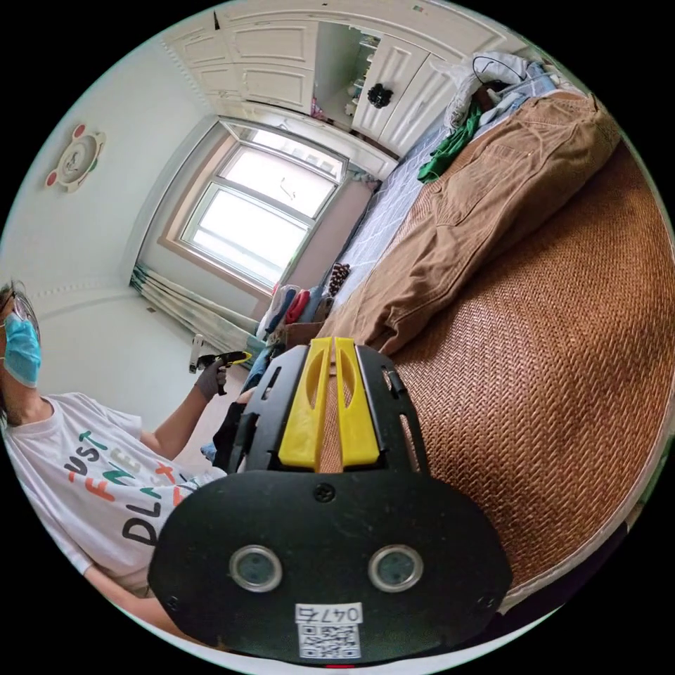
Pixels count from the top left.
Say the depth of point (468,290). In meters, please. 0.19 metres
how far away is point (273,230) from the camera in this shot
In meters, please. 2.22 metres
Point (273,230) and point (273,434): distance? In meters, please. 2.73 metres
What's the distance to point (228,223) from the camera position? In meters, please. 2.09 metres
